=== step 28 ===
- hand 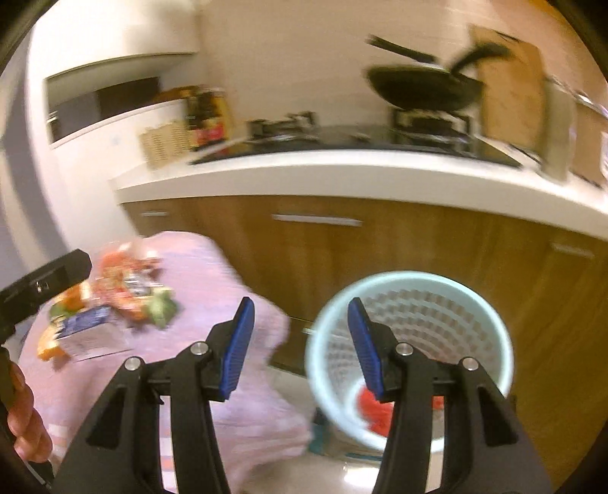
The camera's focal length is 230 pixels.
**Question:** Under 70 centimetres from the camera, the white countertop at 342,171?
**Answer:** yep

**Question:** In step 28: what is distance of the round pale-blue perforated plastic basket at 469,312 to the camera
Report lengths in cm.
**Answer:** 28.3 centimetres

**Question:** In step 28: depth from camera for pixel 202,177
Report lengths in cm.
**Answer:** 41.5 centimetres

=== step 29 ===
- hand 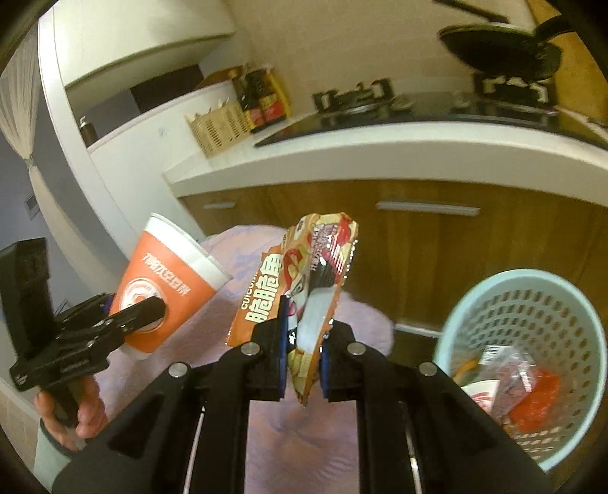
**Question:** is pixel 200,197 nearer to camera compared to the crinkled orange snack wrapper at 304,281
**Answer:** nope

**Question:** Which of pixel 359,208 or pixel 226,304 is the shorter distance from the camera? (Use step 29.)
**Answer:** pixel 226,304

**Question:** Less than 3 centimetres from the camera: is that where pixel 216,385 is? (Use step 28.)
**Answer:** nope

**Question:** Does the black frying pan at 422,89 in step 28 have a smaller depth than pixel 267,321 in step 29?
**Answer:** nope

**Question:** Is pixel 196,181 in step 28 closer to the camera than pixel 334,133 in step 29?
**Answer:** nope

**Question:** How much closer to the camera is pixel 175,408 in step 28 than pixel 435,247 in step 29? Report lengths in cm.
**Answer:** 27.4 centimetres

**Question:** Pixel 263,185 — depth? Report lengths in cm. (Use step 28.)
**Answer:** 37.5 centimetres

